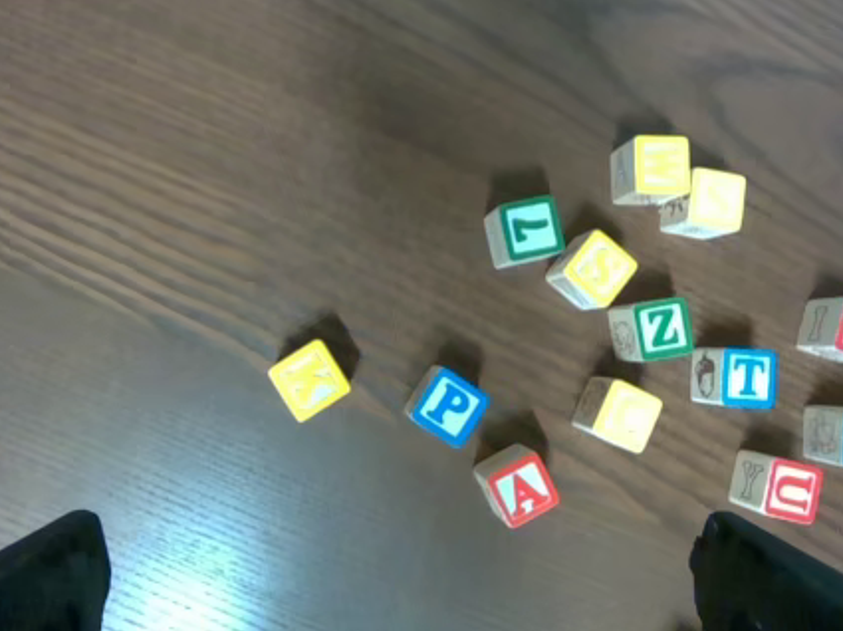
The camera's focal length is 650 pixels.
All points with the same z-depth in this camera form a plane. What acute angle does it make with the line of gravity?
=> 81 deg
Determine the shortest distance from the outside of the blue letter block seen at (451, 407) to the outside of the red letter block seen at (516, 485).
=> 20mm
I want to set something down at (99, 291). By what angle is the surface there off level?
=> 0 deg
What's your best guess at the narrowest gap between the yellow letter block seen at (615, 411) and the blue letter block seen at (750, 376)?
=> 34mm
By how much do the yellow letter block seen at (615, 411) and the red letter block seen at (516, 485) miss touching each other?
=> 29mm
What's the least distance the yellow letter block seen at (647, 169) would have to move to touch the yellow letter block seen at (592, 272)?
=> 29mm
